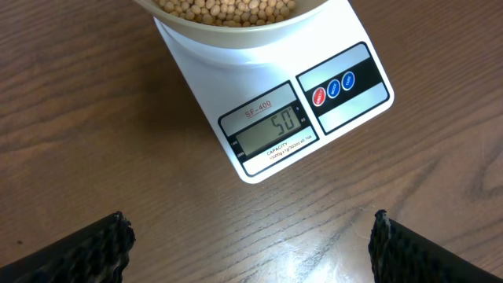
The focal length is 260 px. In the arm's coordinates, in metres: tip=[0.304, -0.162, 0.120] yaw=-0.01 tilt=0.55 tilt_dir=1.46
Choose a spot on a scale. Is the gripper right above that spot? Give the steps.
Scale: at (287, 93)
Spot straight below the gripper: (243, 194)
Offset right in the picture ≈ 0.035 m
Offset up in the picture ≈ 0.085 m
Picture right, in the arm's axes = (cos(yaw), sin(yaw)) = (cos(-0.01), sin(-0.01)) = (1.000, -0.010)
Picture up, in the arm's axes = (-sin(yaw), cos(yaw)) = (0.010, 1.000)
Move = offset right * picture right + offset up * picture up = 0.035 * (1.000, -0.010) + 0.085 * (0.010, 1.000) = (0.036, 0.085) m
New position = tip + move = (0.304, -0.162) + (0.036, 0.085) = (0.340, -0.077) m
Distance to move = sqrt(0.036^2 + 0.085^2) = 0.092 m
Lined up (within 0.02 m)? 0.092 >= 0.02, so no
